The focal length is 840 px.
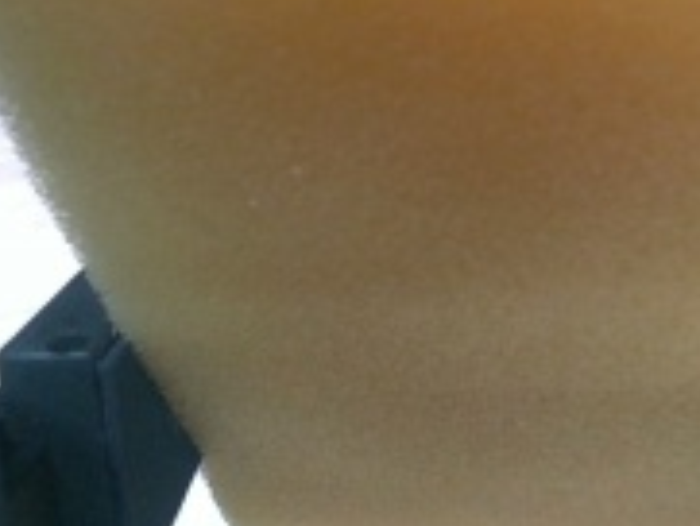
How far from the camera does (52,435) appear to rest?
7.2cm

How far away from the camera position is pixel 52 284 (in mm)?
226

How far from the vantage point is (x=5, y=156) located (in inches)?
9.83

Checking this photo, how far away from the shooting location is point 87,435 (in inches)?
2.82
